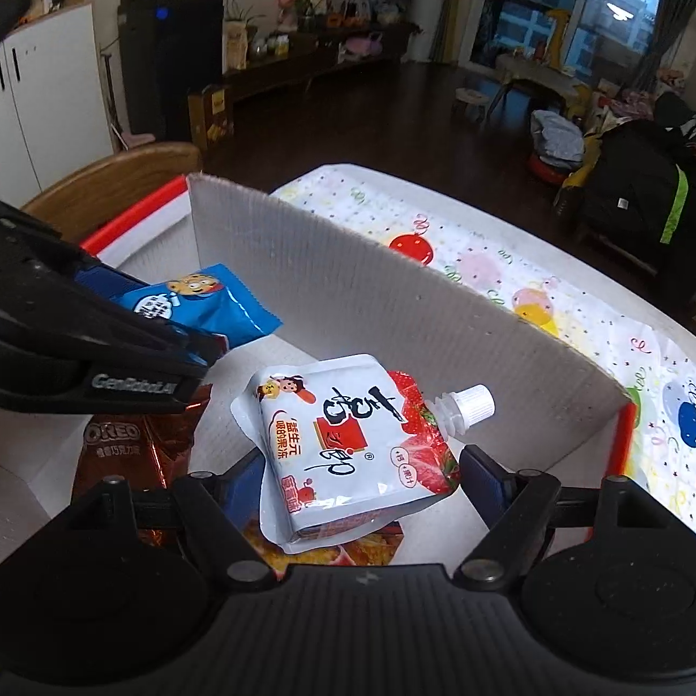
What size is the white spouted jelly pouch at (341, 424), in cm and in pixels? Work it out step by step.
Physical span: about 6.5 cm
Edge pixels: (325, 360), (368, 532)
Span in pixels = sqrt((368 - 325)^2 + (532 - 360)^2) = 177 px
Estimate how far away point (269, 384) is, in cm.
14.1
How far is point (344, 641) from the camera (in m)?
0.042
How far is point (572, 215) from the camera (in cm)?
165.3
